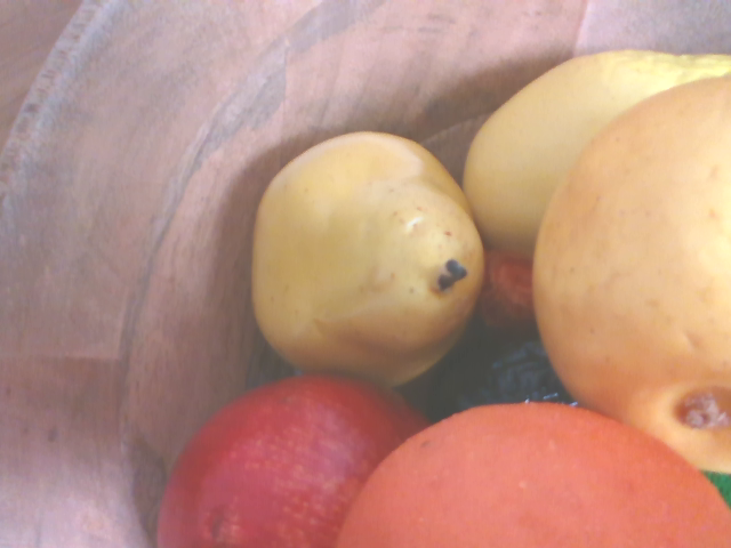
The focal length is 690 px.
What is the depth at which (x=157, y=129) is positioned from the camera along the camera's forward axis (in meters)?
0.19

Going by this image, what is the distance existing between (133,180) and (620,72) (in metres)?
0.13

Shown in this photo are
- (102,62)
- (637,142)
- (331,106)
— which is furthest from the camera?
(331,106)

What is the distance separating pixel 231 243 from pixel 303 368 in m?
0.04

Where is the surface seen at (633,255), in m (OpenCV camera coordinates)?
(0.053, -0.004, 0.138)

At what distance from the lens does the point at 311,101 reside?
0.21 m

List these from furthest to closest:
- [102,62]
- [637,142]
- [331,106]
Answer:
[331,106], [102,62], [637,142]

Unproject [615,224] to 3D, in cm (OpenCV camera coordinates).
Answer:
(5.1, -1.0, 14.1)

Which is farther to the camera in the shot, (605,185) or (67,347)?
(67,347)

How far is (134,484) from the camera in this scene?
0.20 metres

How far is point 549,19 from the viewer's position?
0.21m

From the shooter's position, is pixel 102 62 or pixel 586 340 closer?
pixel 586 340

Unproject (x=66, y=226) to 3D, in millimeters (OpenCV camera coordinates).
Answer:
(-76, -13, 179)

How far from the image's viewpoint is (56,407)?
18.6 cm

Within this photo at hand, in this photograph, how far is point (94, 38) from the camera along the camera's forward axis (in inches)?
6.55

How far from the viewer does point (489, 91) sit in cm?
21.9

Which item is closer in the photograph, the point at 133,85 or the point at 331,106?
the point at 133,85

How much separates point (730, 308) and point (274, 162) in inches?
5.18

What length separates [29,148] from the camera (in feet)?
0.54

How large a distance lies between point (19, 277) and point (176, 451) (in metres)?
0.07

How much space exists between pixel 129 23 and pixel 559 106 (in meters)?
0.11

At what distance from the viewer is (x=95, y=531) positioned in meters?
0.19
